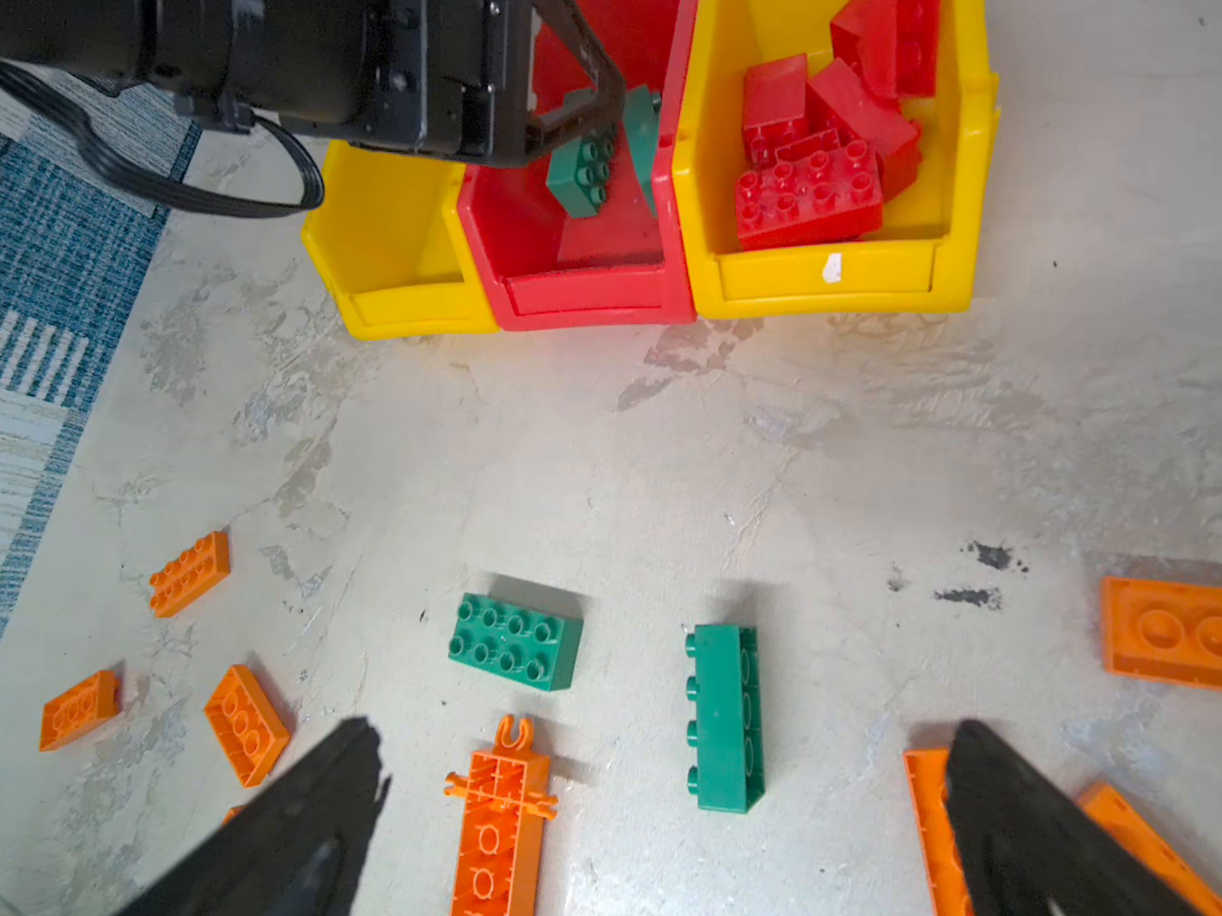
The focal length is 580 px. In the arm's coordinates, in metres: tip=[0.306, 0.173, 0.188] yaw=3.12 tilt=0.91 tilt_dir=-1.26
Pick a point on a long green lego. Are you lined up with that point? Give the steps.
Long green lego: pixel (725, 719)
Going straight down, the gripper lands at: (816, 713)
Gap right in the image ≈ -0.031 m
Gap up in the image ≈ -0.001 m
Image right, in the arm's axes = (cos(yaw), sin(yaw)) = (cos(3.12), sin(3.12)) = (-1.000, 0.022)
Image up, in the arm's axes = (-sin(yaw), cos(yaw)) = (-0.022, -1.000)
Move = gap right × image right + gap up × image up = -0.031 × (-1.000, 0.022) + (-0.001) × (-0.022, -1.000) = (0.031, 0.000) m
New position = tip + move = (0.306, 0.173) + (0.031, 0.000) = (0.337, 0.173) m
Distance to move = √(0.031² + 0.000²) = 0.031 m
Lined up (within 0.02 m)? 0.031 ≥ 0.02, so no
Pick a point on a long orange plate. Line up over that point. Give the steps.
Long orange plate: pixel (495, 848)
Going straight down, the gripper lands at: (816, 713)
Gap right in the image ≈ -0.142 m
Gap up in the image ≈ -0.051 m
Image right, in the arm's axes = (cos(yaw), sin(yaw)) = (cos(3.12), sin(3.12)) = (-1.000, 0.022)
Image up, in the arm's axes = (-sin(yaw), cos(yaw)) = (-0.022, -1.000)
Move = gap right × image right + gap up × image up = -0.142 × (-1.000, 0.022) + (-0.051) × (-0.022, -1.000) = (0.143, 0.048) m
New position = tip + move = (0.306, 0.173) + (0.143, 0.048) = (0.449, 0.221) m
Distance to move = √(0.143² + 0.048²) = 0.151 m
Lined up before moving (within 0.02 m)? 0.151 ≥ 0.02, so no
